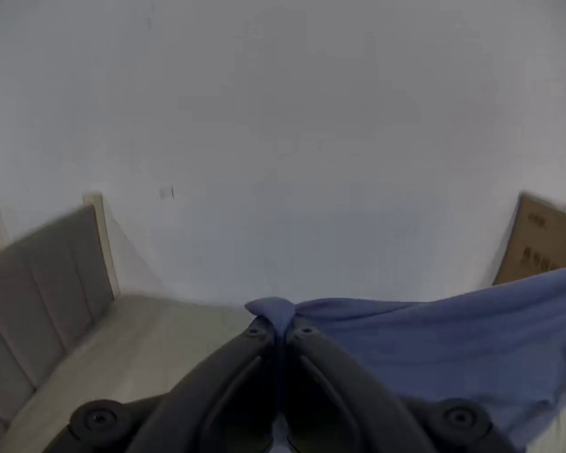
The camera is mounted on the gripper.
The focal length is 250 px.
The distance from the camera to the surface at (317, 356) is 8 centimeters.
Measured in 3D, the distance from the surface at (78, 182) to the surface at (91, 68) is 39 centimeters.
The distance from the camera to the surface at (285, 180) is 68 centimeters.
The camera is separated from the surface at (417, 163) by 65 centimeters.
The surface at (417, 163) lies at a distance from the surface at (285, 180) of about 39 centimeters.
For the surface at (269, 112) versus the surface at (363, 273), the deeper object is the surface at (363, 273).
